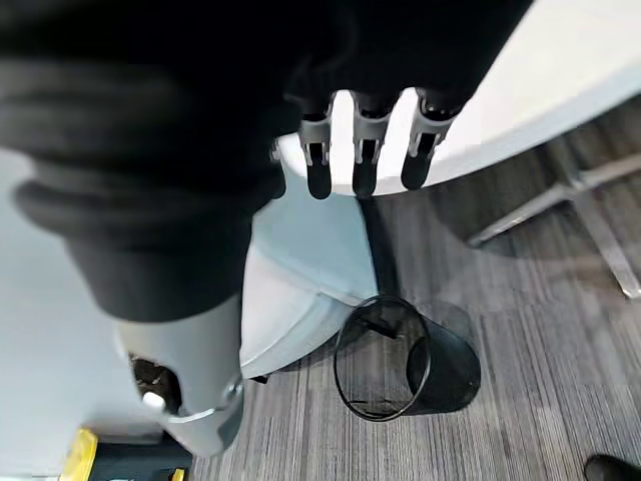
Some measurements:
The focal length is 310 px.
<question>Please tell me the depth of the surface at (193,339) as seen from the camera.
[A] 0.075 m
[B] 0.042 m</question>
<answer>A</answer>
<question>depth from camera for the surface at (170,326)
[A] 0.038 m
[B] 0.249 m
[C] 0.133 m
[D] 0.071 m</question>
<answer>D</answer>
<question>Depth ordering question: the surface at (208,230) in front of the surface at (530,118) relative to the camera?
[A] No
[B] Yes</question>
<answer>B</answer>
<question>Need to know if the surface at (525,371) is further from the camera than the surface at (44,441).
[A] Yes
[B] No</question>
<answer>B</answer>
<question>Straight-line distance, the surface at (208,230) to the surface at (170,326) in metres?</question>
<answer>0.025 m</answer>
